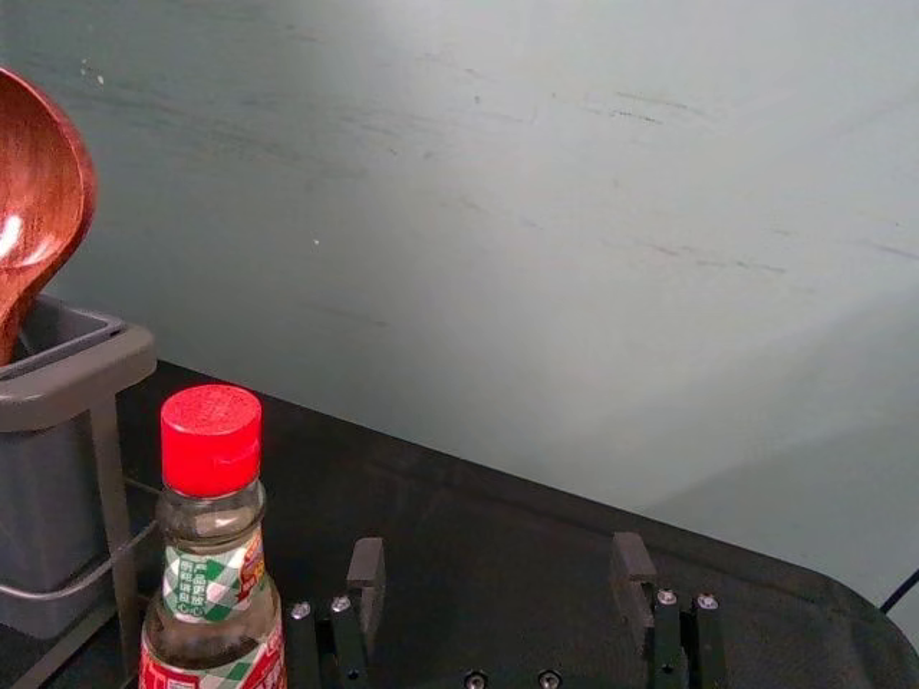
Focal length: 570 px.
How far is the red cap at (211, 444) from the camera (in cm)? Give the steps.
Real span ≈ 3.5 cm
Edge pixels: (211, 385), (211, 497)
Apparent span = 497 − 385 = 112 px
Depth = focal length × real span ÷ apparent span = 570 × 3.5 ÷ 112 = 17.8 cm
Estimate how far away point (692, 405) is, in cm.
69.7
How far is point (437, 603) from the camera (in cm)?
32.2
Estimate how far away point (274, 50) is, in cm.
66.3
